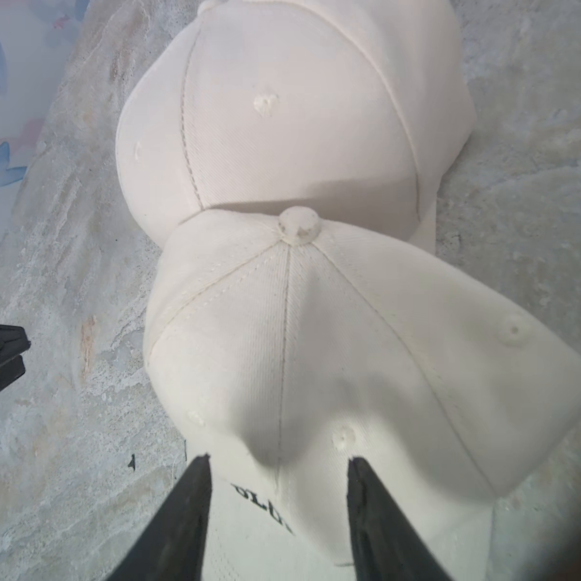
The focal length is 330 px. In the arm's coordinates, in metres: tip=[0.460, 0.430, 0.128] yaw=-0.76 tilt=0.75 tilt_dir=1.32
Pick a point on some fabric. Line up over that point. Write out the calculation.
Fabric: at (309, 103)
Where the gripper would land: (360, 413)
Offset right in the image ≈ 0.005 m, ignoring height (the point only appears left of the landing spot because of the viewpoint)
Offset up in the image ≈ 0.115 m
Image right, in the arm's axes = (cos(yaw), sin(yaw)) = (cos(-0.76), sin(-0.76)) = (0.725, -0.689)
Image up, in the arm's axes = (-sin(yaw), cos(yaw)) = (0.689, 0.725)
Move = offset right × image right + offset up × image up = 0.005 × (0.725, -0.689) + 0.115 × (0.689, 0.725) = (0.083, 0.080) m
Goal = tip + move = (0.460, 0.430) + (0.083, 0.080) = (0.543, 0.510) m
Distance to move = √(0.083² + 0.080²) = 0.115 m
Lined up before the move (within 0.02 m)? 0.115 ≥ 0.02, so no
